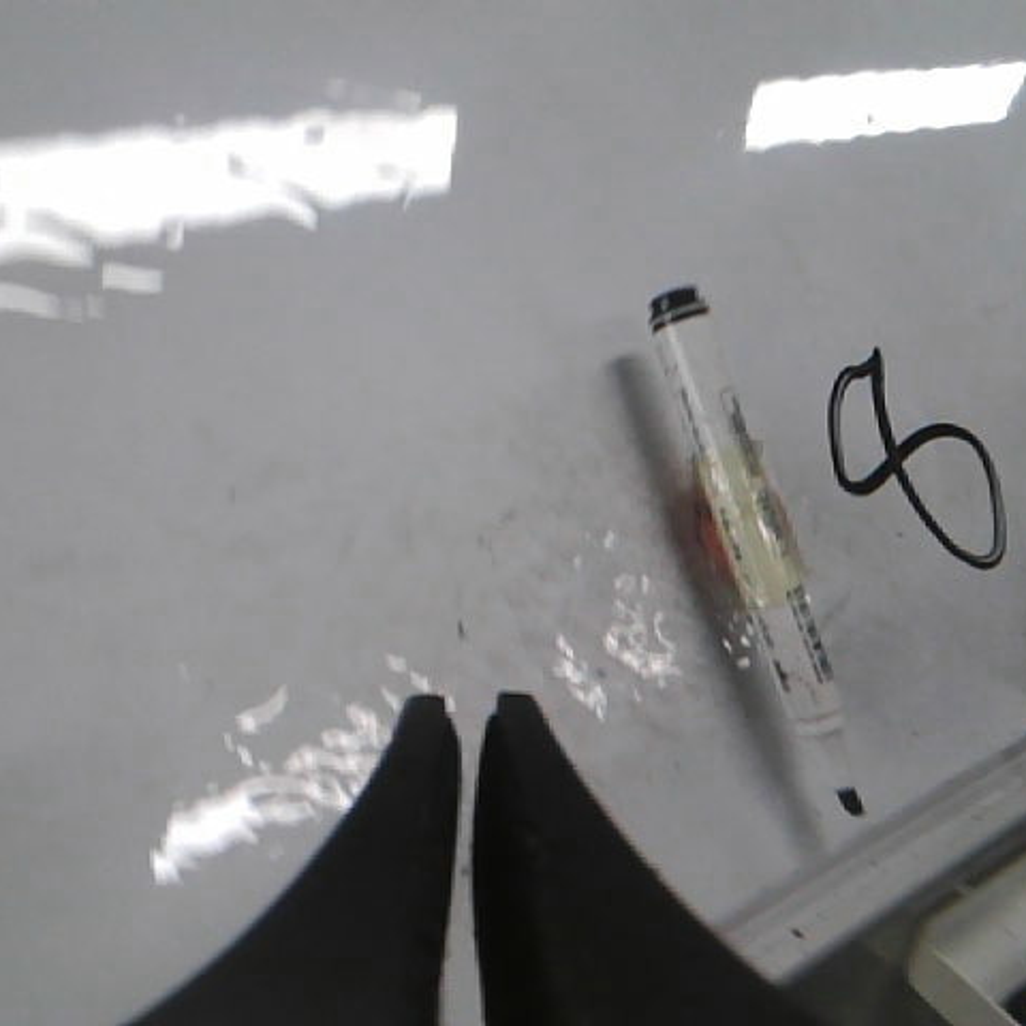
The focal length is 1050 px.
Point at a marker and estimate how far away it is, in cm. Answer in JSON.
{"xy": [757, 539], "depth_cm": 27.0}
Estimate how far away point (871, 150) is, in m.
0.36
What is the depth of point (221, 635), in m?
0.23
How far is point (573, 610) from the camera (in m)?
0.27
